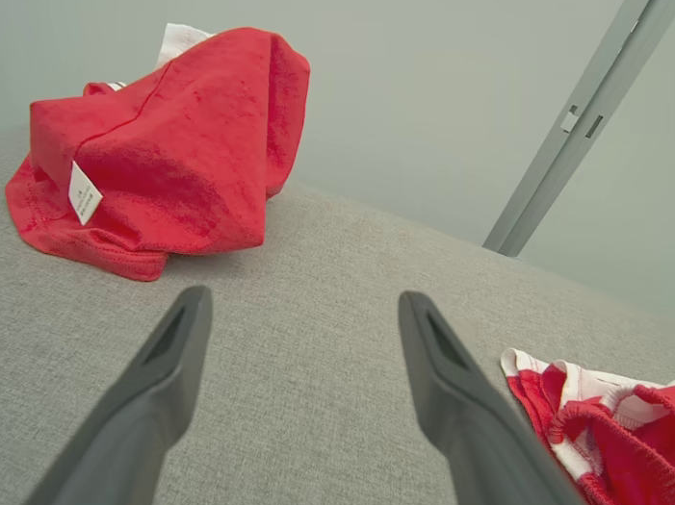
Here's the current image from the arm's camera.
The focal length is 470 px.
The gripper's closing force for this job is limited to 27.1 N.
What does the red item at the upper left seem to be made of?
It seems to be made of soft fabric.
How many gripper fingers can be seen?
Two fingers.
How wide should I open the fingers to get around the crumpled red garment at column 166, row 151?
16.0 centimetres.
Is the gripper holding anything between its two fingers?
No, there is nothing between the gripper's fingers.
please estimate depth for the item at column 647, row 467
21.4 centimetres.
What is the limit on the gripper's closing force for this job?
The closing force is limited to 27.1 N.
